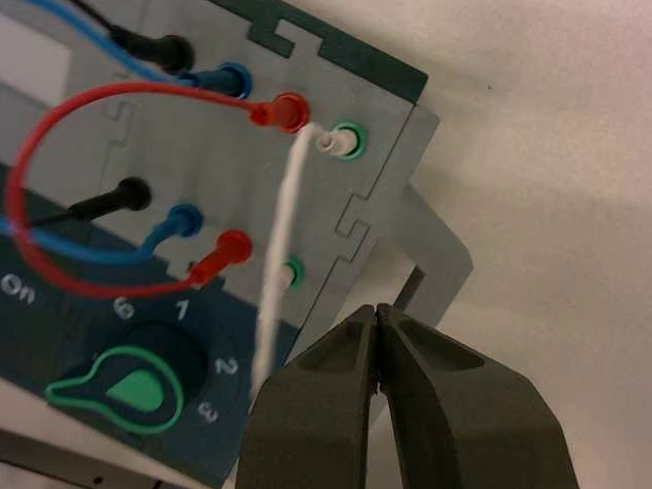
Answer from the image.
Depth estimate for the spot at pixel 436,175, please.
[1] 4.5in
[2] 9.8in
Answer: 2
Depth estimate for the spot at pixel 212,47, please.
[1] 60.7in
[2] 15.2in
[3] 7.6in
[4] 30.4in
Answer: 3
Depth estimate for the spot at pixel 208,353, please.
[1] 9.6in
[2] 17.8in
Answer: 1
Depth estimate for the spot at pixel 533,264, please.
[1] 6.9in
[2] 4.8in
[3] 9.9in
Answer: 3
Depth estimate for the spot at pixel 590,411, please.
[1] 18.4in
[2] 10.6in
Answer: 2
